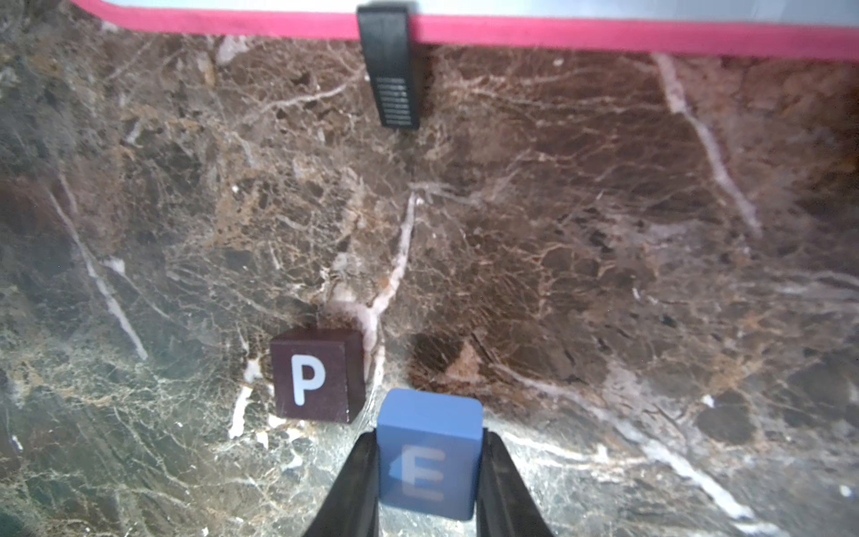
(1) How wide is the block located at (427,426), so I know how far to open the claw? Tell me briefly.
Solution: Something like 2.7 cm.
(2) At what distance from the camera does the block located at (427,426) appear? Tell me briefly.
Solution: Somewhere near 8.1 cm.
